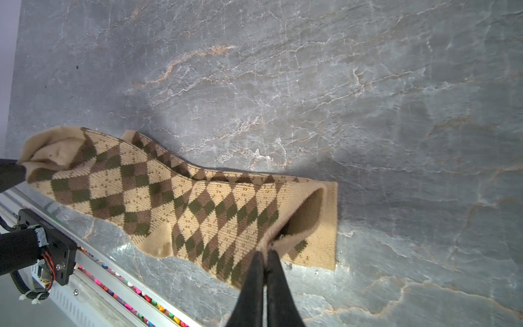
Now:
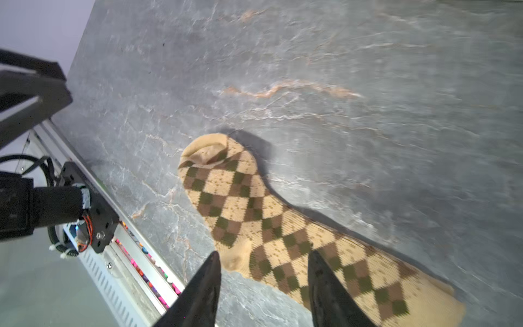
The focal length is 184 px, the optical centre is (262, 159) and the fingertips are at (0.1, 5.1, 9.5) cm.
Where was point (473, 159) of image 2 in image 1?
[327, 64]
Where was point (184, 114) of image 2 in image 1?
[106, 123]
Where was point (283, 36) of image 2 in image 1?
[166, 20]
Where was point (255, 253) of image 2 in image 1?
[173, 232]
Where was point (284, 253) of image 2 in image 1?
[193, 220]
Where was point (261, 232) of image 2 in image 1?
[174, 211]
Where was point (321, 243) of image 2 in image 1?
[221, 197]
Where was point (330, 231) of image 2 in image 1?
[226, 183]
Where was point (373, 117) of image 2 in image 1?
[247, 60]
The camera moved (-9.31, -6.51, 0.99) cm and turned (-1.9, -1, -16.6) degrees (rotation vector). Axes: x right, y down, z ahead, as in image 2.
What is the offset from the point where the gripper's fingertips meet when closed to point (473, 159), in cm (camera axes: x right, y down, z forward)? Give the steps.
Same point in image 1: (327, 64)
Lens distortion: small
Corrected for the turn = (327, 64) rotated by (1.9, 1, 16.6) degrees = (358, 79)
Shift in x = 358 - 473 = -115 px
Pixels from centre = 358 - 262 = 96 px
Depth = (focal length * move right - pixels from centre * move ahead) / shift = (184 * (-9.31) - 96 * 0.99) / (-115) = (-1713.04 - 95.04) / (-115) = -1808.08 / (-115) = 15.7 cm
Right of the camera = (x - centre x) * depth / focal length = (473 - 262) * 15.7 / 184 = 18.0 cm
Down from the camera = (y - centre y) * depth / focal length = (159 - 159) * 15.7 / 184 = 0.0 cm
Offset = (right, down, depth) - fingertips = (18.0, 0.0, 15.7) - (0.1, 5.1, 9.5) = (17.9, -5.1, 6.2) cm
Is that point where the fingertips would close? no
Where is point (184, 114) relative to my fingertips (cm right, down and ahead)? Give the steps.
Same point in image 1: (106, 123)
Lens distortion: small
Corrected for the turn = (106, 123) rotated by (1.9, 1, 16.6) degrees = (127, 75)
Shift in x = 127 - 184 = -57 px
Pixels from centre = 127 - 262 = -135 px
Depth = (focal length * move right - pixels from centre * move ahead) / shift = (184 * (-9.31) - (-135) * 0.99) / (-57) = (-1713.04 - (-133.65)) / (-57) = -1579.39 / (-57) = 27.7 cm
Right of the camera ≈ -11.9 cm
Down from the camera ≈ -6.3 cm
Offset = (right, down, depth) - fingertips = (-11.9, -6.3, 27.7) - (0.1, 5.1, 9.5) = (-12.0, -11.4, 18.2) cm
Is that point where the fingertips would close? no
